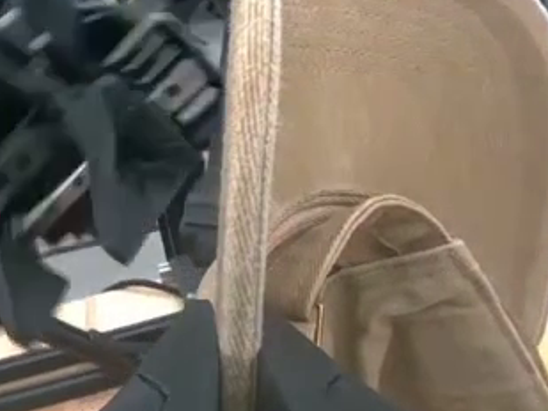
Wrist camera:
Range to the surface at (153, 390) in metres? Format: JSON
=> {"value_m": 0.066}
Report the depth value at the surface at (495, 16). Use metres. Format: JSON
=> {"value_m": 0.172}
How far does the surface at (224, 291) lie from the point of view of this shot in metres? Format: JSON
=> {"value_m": 0.089}
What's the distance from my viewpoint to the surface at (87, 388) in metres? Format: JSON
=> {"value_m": 0.545}
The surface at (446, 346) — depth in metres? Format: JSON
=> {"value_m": 0.149}
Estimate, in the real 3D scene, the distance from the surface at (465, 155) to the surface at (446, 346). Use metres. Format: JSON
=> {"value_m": 0.060}
